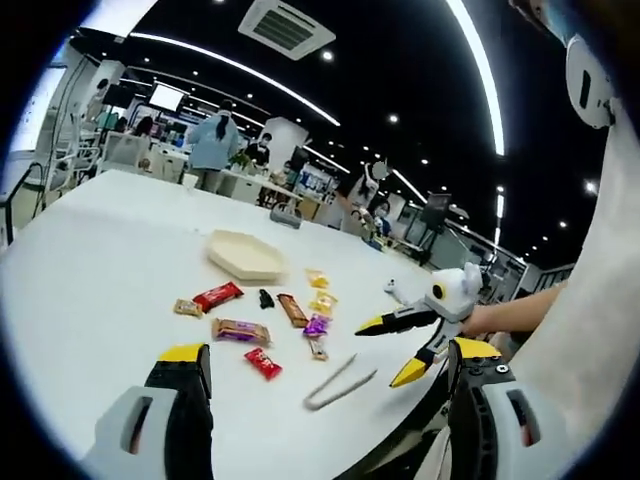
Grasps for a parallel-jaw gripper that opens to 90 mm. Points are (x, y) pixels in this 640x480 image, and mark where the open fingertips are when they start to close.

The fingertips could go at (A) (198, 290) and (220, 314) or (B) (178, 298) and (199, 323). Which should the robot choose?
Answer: A

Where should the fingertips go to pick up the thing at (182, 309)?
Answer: [[199, 290], [223, 311]]

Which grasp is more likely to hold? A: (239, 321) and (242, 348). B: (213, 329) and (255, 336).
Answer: A

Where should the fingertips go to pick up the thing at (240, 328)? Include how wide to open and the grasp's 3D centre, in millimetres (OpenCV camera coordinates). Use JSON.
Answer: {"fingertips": [[235, 317], [237, 352]], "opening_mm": 71, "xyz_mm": [-127, 123, 261]}

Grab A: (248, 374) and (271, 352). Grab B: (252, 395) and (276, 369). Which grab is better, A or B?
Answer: A

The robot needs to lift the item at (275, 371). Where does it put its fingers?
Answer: [[251, 373], [271, 357]]

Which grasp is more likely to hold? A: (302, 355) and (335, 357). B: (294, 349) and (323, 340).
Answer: A

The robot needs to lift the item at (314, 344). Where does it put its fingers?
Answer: [[301, 357], [329, 346]]

